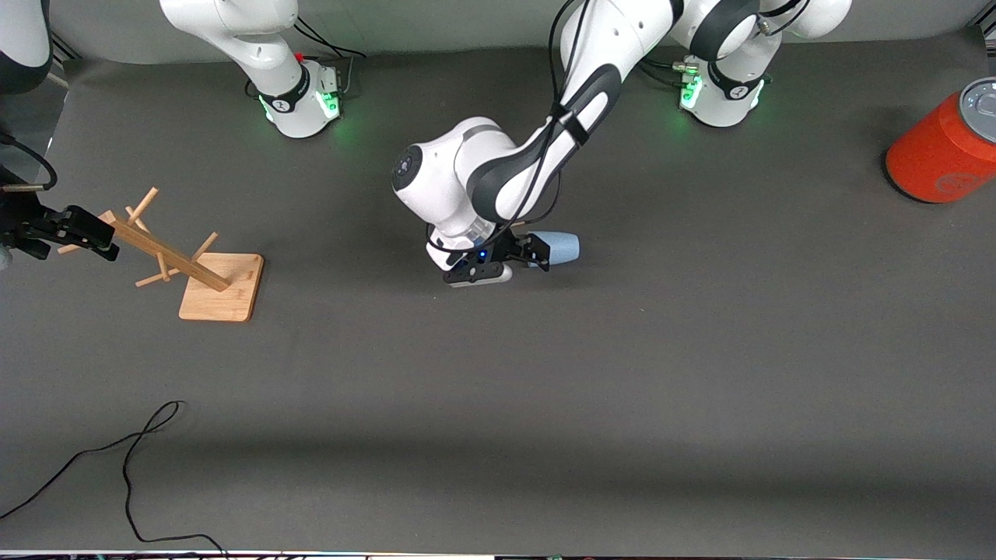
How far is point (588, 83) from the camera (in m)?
0.636
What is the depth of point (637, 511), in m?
0.945
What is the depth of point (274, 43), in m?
1.060
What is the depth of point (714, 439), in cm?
97.7
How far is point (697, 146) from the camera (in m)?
1.212
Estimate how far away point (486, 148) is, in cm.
67.4
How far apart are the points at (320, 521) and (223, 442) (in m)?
0.255
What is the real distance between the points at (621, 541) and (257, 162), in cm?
116.6
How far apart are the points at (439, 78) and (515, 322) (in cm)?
67.2
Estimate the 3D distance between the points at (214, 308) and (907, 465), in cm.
141.7
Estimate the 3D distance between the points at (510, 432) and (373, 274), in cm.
45.5
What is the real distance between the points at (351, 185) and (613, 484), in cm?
87.4
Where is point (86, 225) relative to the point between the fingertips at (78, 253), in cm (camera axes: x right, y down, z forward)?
6.9, -3.0, -7.3
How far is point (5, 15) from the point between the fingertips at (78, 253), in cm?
33.3
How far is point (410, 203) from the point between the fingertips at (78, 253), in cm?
44.1
